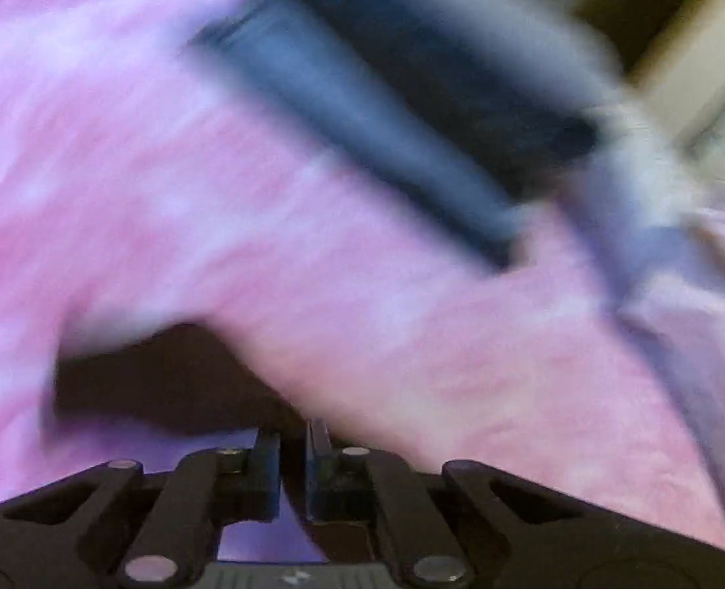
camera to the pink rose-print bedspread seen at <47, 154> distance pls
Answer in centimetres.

23.9 cm from the camera.

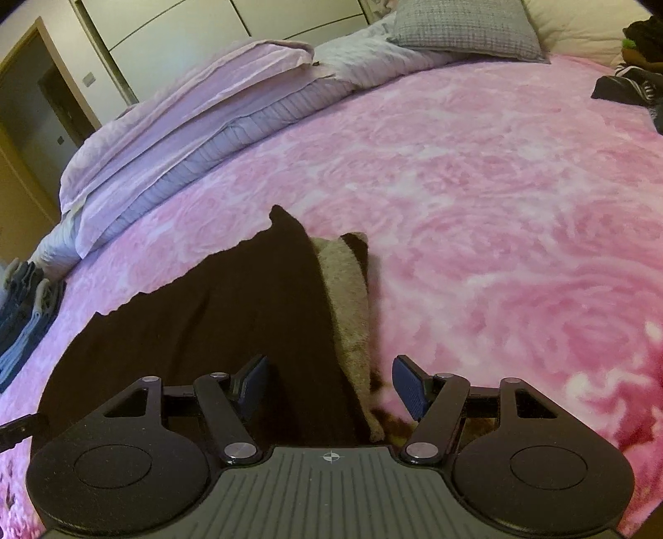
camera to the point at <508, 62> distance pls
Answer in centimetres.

53.3 cm from the camera.

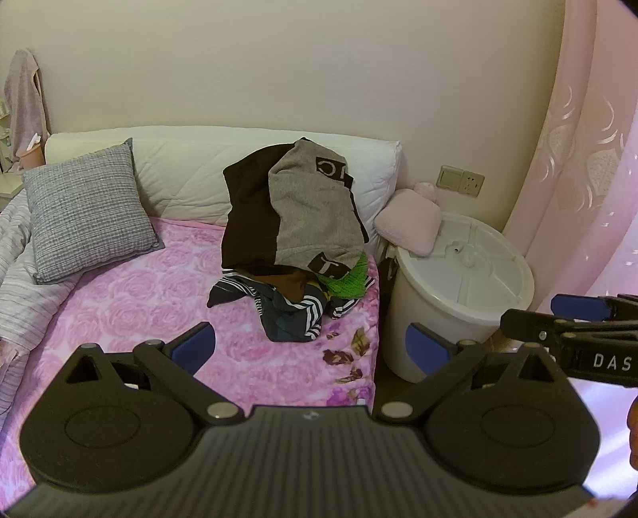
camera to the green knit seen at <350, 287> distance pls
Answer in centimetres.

66.1 cm from the camera.

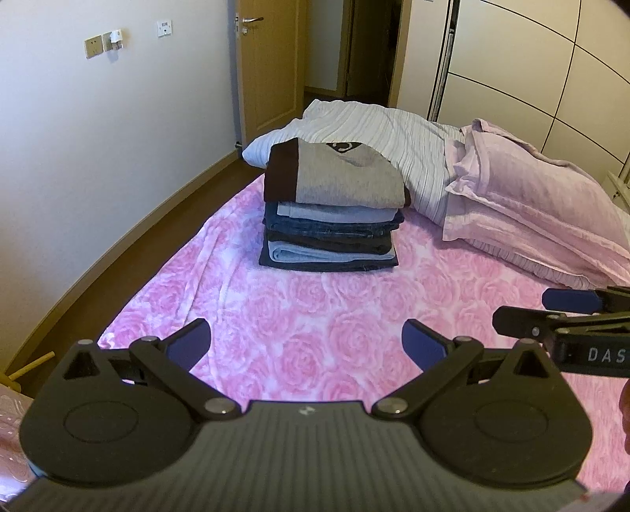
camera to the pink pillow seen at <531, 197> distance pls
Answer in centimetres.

62.1 cm from the camera.

